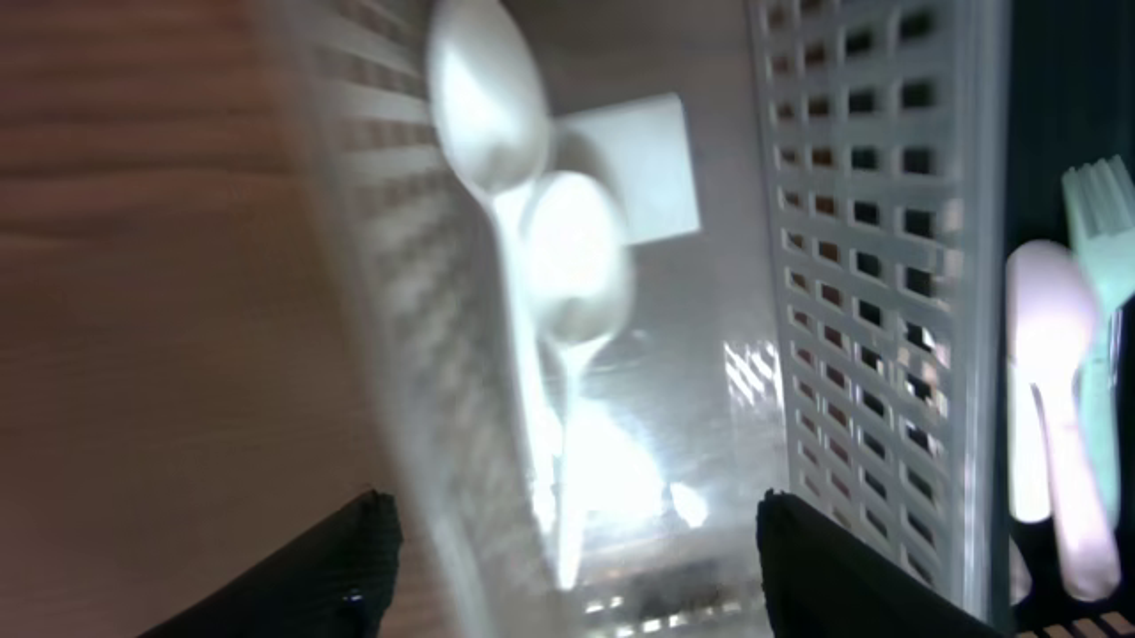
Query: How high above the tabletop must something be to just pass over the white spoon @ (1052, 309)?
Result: Around 0.016 m.
